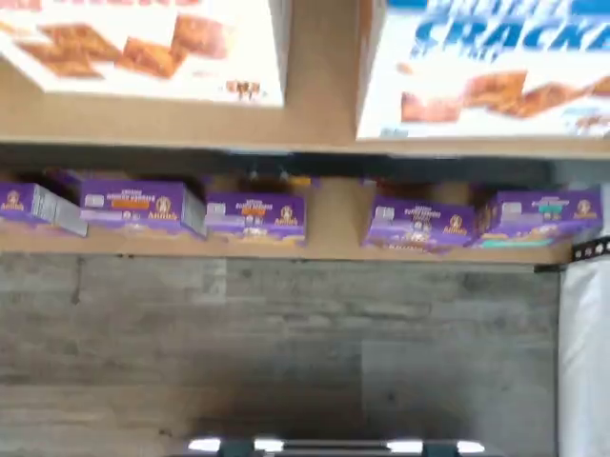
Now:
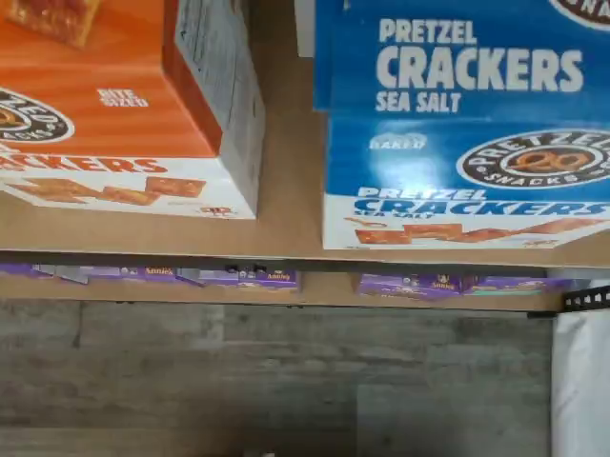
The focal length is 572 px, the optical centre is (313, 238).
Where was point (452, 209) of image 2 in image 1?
[524, 40]
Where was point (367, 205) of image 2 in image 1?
[430, 32]
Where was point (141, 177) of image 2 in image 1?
[171, 16]
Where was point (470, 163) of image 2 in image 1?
out of view
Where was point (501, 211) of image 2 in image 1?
[578, 44]
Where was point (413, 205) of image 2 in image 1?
[484, 29]
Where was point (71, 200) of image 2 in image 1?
[87, 72]
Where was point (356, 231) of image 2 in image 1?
[403, 96]
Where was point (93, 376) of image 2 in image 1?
[93, 333]
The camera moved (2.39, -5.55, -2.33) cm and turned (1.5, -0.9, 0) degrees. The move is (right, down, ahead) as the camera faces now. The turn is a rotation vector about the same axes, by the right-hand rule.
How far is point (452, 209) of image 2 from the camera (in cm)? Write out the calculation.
In image 1: (524, 40)
Lens distortion: small
Corrected for the turn = (524, 40) rotated by (-1.5, 0.9, 0) degrees = (532, 56)
Parallax in y = 56 - 209 = -153 px
Pixels from centre = 56 - 238 = -182 px
Depth = (focal length · move down - pixels from centre · move ahead) / parallax = (572 · (-5.55) - (-182) · (-2.33)) / (-153) = (-3174.6 - 424.06) / (-153) = -3598.66 / (-153) = 23.5 cm
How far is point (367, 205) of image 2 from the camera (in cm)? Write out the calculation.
In image 1: (430, 32)
Lens distortion: small
Corrected for the turn = (430, 32) rotated by (-1.5, 0.9, 0) degrees = (438, 48)
Parallax in y = 48 - 205 = -157 px
Pixels from centre = 48 - 238 = -190 px
Depth = (focal length · move down - pixels from centre · move ahead) / parallax = (572 · (-5.55) - (-190) · (-2.33)) / (-157) = (-3174.6 - 442.7) / (-157) = -3617.3 / (-157) = 23.0 cm
